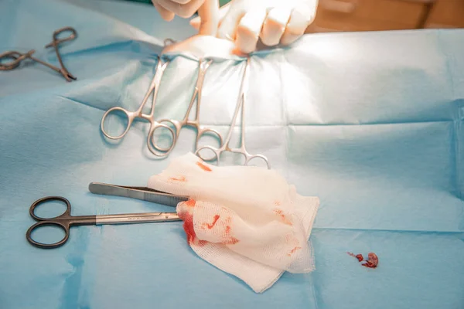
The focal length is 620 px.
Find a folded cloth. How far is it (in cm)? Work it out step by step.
Position in the image: (242, 218)
Edges: (165, 170), (313, 263)
Size in pixels = √((313 − 165)² + (263 − 170)²) = 175 px
Physical size ≈ 13.0 cm
Depth = focal length × physical size ÷ size in pixels = 620 × 13.0 ÷ 175 = 46.1 cm
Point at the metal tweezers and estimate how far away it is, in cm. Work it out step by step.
Position in the image: (137, 193)
Edges: (89, 186), (186, 200)
Size in pixels = √((186 − 89)² + (200 − 186)²) = 98 px
Physical size ≈ 7.6 cm
Depth = focal length × physical size ÷ size in pixels = 620 × 7.6 ÷ 98 = 48.1 cm
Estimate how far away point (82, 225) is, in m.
0.46
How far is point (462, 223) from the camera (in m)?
0.49
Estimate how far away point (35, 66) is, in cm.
60.5
